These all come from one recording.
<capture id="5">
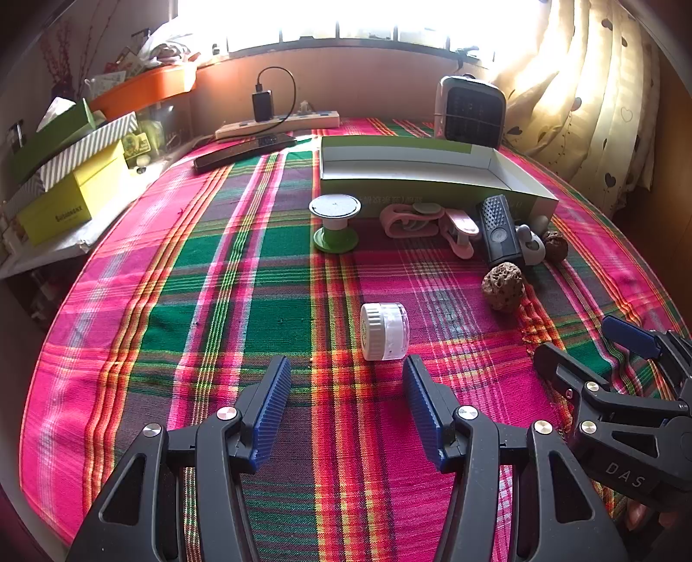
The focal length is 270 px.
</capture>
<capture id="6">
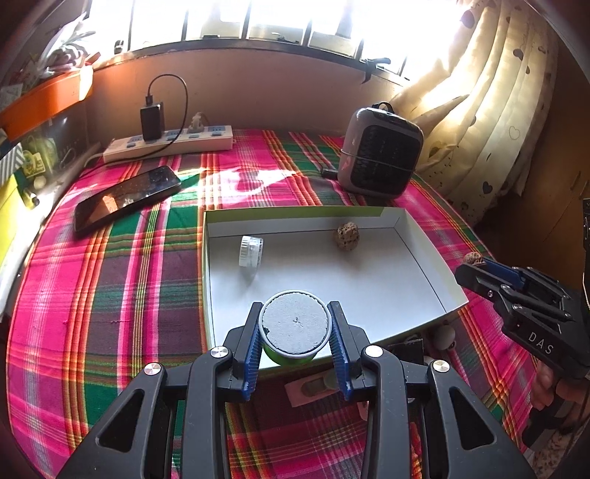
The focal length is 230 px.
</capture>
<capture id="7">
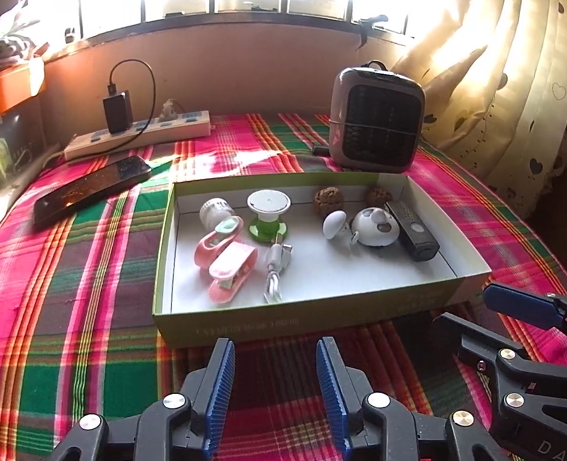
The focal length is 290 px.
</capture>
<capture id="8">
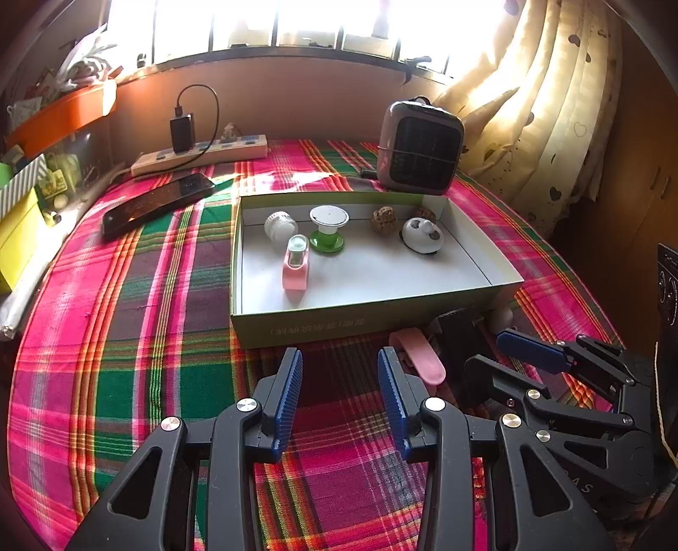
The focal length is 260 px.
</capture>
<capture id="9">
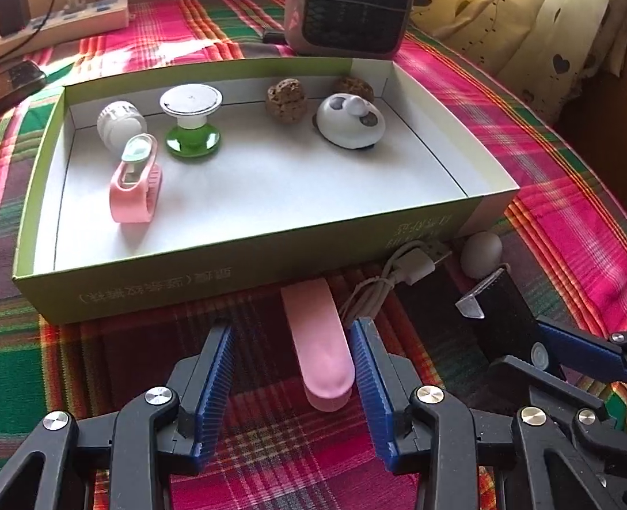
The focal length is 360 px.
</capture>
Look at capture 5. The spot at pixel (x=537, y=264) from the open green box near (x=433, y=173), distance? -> Approximately 16.8 cm
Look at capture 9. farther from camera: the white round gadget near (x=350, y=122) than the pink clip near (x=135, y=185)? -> Yes
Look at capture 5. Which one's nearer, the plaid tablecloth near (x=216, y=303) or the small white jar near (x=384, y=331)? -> The small white jar
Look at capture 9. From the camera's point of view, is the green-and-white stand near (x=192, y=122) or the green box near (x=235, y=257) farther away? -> The green-and-white stand
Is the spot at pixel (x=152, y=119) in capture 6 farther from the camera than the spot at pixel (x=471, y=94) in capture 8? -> No
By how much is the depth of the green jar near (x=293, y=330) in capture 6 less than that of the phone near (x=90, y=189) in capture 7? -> 18.7 cm
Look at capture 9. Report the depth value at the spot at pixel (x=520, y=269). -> Approximately 18.9 cm
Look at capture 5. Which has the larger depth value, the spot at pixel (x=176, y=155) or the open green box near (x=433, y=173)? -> The spot at pixel (x=176, y=155)
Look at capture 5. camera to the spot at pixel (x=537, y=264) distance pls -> Approximately 18.2 cm
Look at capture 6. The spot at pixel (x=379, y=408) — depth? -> Approximately 4.9 cm
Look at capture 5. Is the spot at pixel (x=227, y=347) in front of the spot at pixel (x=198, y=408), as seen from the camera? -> No
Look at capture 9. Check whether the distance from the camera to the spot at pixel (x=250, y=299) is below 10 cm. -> No
